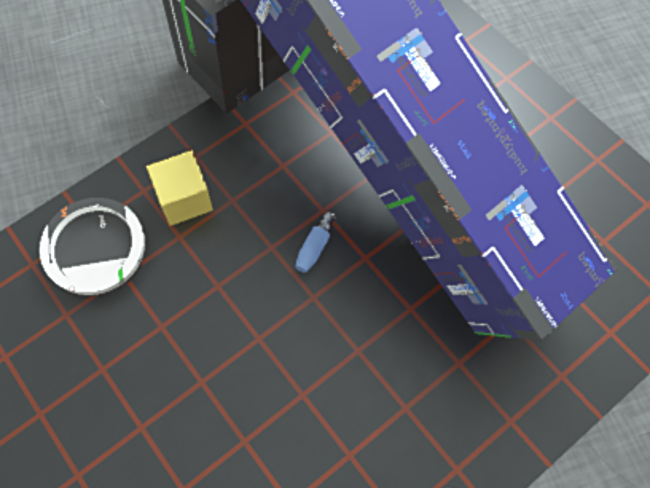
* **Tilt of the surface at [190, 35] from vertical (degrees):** 0
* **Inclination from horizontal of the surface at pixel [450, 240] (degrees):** 90
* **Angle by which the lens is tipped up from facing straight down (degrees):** 23
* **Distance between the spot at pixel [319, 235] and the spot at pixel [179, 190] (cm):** 7
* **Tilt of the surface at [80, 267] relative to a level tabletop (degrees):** 0
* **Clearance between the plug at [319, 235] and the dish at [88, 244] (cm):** 8
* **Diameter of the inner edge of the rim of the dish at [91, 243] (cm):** 4
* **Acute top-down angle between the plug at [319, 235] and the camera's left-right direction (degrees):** 63
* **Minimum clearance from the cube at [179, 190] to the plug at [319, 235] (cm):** 5
